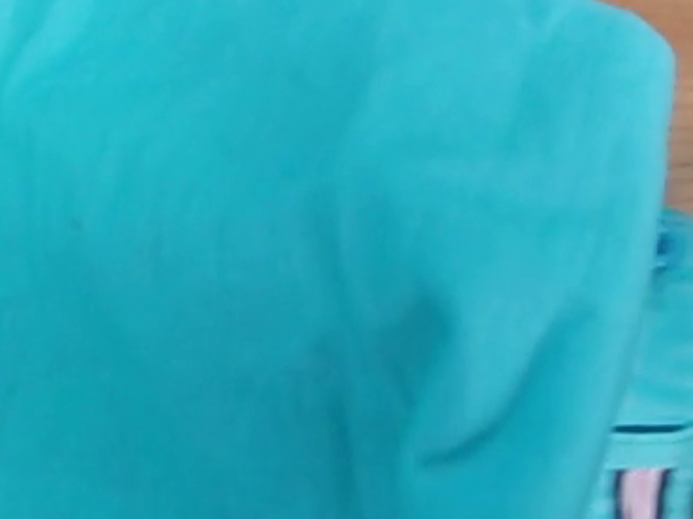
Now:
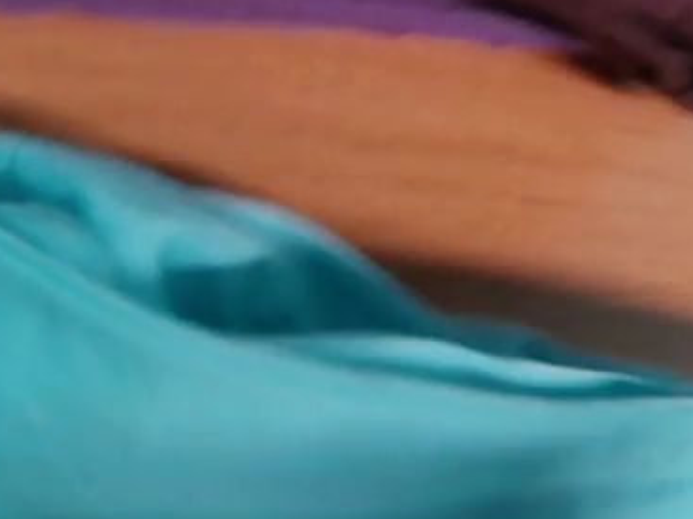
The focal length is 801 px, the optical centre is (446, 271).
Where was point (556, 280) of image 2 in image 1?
hidden
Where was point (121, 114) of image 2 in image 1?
out of view
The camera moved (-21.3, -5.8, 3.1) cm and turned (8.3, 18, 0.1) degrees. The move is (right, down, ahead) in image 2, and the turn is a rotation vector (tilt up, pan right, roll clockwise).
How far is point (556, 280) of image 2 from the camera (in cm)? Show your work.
In image 1: hidden, so can't triangulate
Depth by eye ≈ 18.0 cm
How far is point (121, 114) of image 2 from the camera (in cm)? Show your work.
In image 1: out of view, so can't triangulate
Depth by eye ≈ 13.4 cm
